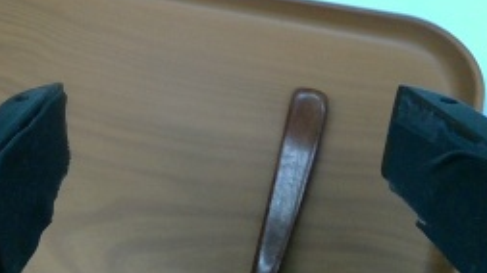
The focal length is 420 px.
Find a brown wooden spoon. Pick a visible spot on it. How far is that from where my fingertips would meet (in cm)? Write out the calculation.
Where the fingertips would meet: at (217, 114), depth ≈ 11.2 cm
Brown wooden spoon: at (285, 185), depth ≈ 17.1 cm
Ahead = object depth − fingertip depth = 17.1 − 11.2 = 5.9 cm
Right of the fingertips ≈ 3.3 cm
Down from the fingertips ≈ 3.3 cm
Straight-line distance = √(ahead² + right² + down²) = √(5.9² + 3.3² + 3.3²) = 7.5 cm
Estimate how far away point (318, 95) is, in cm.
18.7
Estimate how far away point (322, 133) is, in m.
0.180
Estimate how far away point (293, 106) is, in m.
0.188
